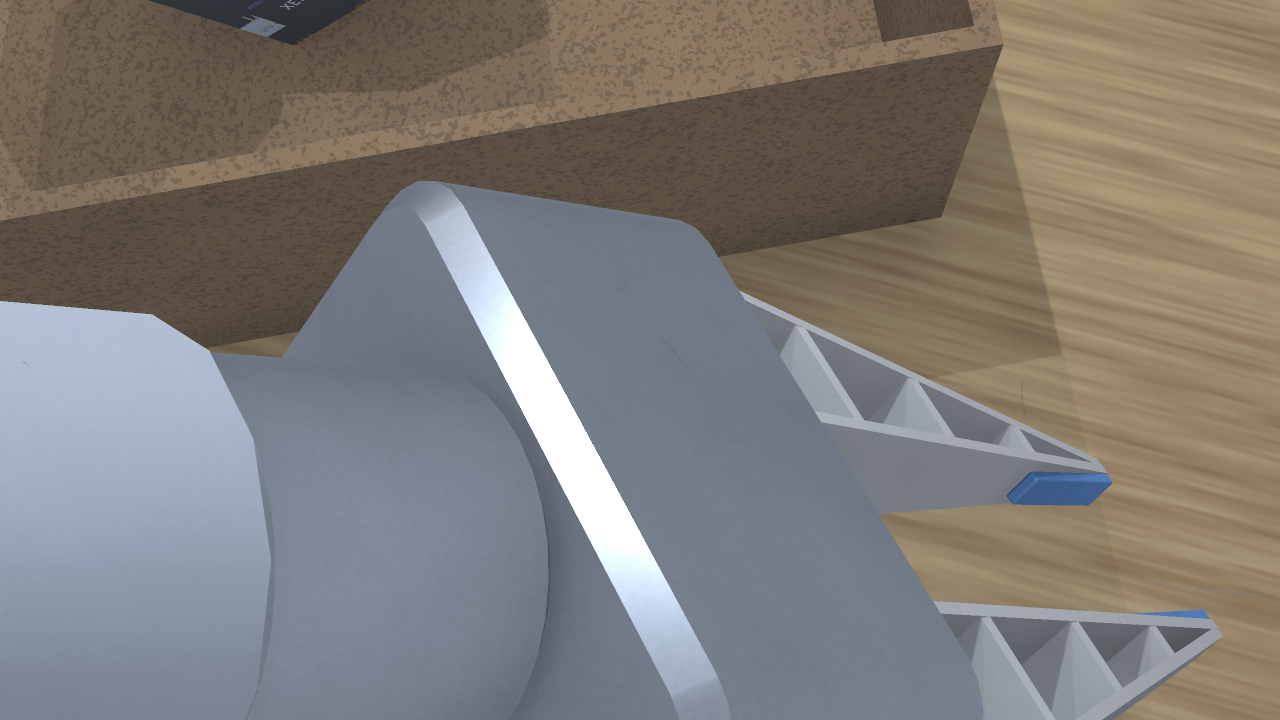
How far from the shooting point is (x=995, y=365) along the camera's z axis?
55.3cm

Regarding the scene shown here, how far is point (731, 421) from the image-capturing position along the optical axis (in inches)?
10.06

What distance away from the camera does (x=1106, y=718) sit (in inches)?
11.98

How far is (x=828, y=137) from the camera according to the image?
1.599ft

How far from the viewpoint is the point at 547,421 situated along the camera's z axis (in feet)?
0.773

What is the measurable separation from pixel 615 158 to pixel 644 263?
20.7 centimetres

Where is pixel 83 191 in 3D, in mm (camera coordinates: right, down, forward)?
(-130, -39, 446)

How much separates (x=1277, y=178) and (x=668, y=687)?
0.406 m

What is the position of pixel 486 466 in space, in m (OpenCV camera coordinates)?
(-0.018, 0.013, 0.226)

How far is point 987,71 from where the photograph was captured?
0.464m

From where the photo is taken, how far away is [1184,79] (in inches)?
22.64

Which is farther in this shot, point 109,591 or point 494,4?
point 494,4

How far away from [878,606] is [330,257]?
0.956ft

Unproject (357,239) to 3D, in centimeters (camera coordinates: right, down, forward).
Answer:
(-7.4, -3.1, 49.8)

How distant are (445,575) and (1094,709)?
0.414ft

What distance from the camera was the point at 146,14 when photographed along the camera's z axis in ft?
1.927

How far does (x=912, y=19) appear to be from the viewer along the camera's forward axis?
52.5cm

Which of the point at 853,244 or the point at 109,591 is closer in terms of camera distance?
the point at 109,591

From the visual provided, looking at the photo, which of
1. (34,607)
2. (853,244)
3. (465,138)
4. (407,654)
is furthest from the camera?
(853,244)

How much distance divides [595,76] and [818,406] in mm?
278

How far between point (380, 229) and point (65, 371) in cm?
7.5

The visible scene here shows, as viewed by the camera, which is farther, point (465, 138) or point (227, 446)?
point (465, 138)

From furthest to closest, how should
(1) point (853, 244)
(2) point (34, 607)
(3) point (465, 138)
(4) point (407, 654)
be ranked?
(1) point (853, 244)
(3) point (465, 138)
(4) point (407, 654)
(2) point (34, 607)
